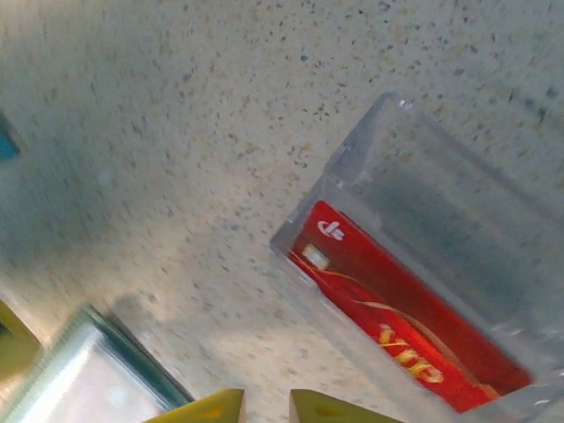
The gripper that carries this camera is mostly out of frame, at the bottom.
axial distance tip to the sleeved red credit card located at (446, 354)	54 mm
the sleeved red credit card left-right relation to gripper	right
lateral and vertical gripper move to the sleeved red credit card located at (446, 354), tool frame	right: 65 mm; down: 29 mm
